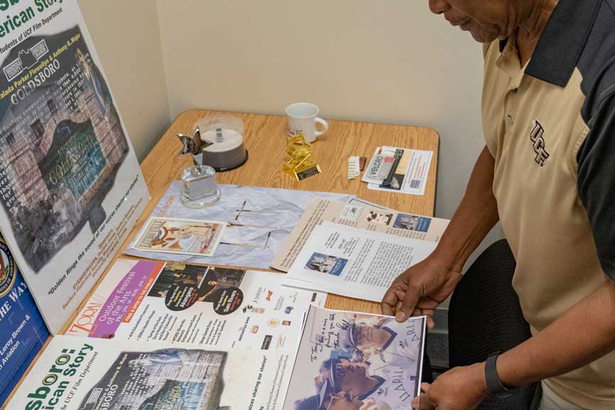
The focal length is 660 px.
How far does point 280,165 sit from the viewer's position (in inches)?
67.7

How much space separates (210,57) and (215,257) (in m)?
0.78

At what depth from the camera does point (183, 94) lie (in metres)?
2.01

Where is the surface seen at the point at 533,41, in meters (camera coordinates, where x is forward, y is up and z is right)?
(0.94, 0.23, 0.32)

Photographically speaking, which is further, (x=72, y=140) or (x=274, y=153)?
(x=274, y=153)

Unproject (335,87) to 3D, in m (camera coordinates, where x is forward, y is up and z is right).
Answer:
(1.92, 0.34, 0.08)

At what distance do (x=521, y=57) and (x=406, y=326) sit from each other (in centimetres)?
49

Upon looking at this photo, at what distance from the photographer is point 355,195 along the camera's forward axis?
1.59 meters

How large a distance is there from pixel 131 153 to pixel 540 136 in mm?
905

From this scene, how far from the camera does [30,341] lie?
1.11 meters

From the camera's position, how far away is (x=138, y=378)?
3.49 feet

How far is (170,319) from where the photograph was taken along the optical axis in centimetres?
119

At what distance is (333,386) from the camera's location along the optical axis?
3.40 ft

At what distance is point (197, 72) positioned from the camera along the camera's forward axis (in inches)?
77.2

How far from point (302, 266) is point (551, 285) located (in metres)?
0.49

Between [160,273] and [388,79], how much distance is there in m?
0.92

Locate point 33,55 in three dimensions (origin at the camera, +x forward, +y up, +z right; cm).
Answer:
(116, 27, -49)

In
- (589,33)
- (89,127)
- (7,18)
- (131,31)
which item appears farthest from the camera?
(131,31)

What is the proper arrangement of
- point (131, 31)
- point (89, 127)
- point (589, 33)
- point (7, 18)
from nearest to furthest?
point (589, 33), point (7, 18), point (89, 127), point (131, 31)

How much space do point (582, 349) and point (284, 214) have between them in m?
0.77

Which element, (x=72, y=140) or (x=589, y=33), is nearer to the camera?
(x=589, y=33)

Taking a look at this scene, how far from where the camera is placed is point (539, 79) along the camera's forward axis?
91 centimetres
